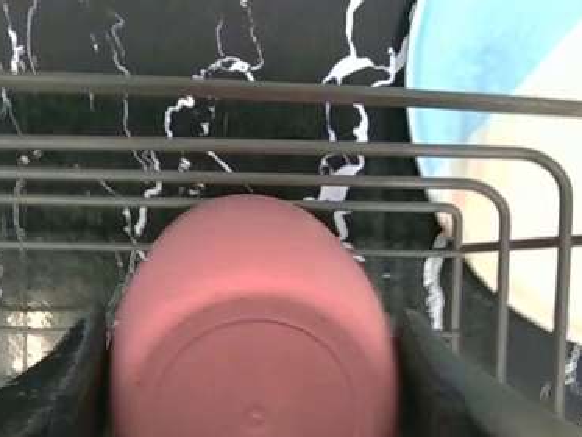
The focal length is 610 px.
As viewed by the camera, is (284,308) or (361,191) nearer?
(284,308)

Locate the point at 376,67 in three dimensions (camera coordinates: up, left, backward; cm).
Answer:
(5.9, -3.3, -24.2)

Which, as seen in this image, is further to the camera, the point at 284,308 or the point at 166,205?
the point at 166,205

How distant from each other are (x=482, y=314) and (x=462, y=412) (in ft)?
0.545

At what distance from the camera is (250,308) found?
0.346ft

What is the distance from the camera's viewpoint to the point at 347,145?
219mm

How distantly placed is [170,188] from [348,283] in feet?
0.454

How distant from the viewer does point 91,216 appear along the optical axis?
0.234m

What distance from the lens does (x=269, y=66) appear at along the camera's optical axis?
0.239 metres

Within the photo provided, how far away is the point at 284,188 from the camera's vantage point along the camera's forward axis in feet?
0.786

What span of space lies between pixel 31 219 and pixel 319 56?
12.7 cm

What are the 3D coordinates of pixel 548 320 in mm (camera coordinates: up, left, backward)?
(-39, -99, -236)

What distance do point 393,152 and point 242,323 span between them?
0.111 meters

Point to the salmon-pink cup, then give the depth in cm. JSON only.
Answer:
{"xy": [253, 401], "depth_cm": 10.7}

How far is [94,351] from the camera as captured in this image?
0.361 ft

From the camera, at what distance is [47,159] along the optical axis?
23.2cm

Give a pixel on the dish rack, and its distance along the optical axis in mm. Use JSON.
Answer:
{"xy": [234, 91], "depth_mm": 126}

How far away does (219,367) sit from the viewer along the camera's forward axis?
0.106 metres
